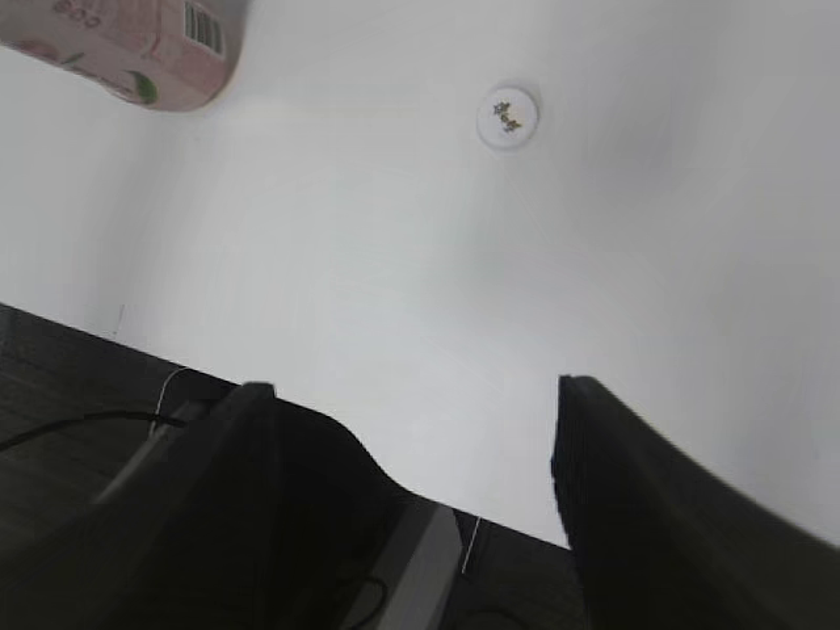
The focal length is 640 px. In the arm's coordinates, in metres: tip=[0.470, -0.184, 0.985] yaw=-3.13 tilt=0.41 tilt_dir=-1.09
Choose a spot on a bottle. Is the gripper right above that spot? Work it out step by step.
Bottle: pixel (164, 55)
Spot straight below the gripper: (488, 317)
Error right in the image ≈ -0.140 m
Error up in the image ≈ 0.120 m
Image right, in the arm's axes = (cos(yaw), sin(yaw)) = (cos(-3.13), sin(-3.13)) = (-1.000, -0.012)
Image up, in the arm's axes = (-sin(yaw), cos(yaw)) = (0.012, -1.000)
Move = error right × image right + error up × image up = -0.140 × (-1.000, -0.012) + 0.120 × (0.012, -1.000) = (0.141, -0.118) m
Target = tip + move = (0.470, -0.184) + (0.141, -0.118) = (0.611, -0.302) m
Distance to move = √(0.141² + (-0.118)²) = 0.184 m
Lined up (within 0.02 m)? 0.184 ≥ 0.02, so no
